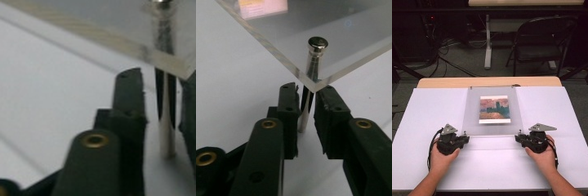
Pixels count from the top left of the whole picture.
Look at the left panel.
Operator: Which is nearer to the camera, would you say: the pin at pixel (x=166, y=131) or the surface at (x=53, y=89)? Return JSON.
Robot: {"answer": "pin at pixel (x=166, y=131)"}
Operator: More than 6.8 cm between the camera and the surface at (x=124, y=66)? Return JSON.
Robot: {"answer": true}
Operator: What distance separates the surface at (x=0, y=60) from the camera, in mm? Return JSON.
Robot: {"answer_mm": 180}
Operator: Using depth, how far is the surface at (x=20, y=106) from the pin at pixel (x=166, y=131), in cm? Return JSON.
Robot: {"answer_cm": 8.7}
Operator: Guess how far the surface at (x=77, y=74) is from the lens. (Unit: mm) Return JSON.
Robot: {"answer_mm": 155}
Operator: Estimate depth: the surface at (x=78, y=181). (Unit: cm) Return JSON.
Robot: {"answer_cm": 5.9}
